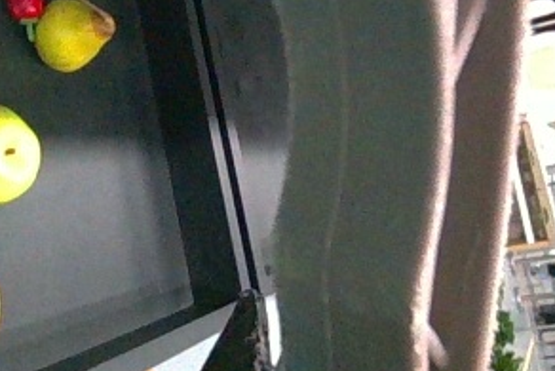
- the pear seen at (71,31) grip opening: 0.06 metres
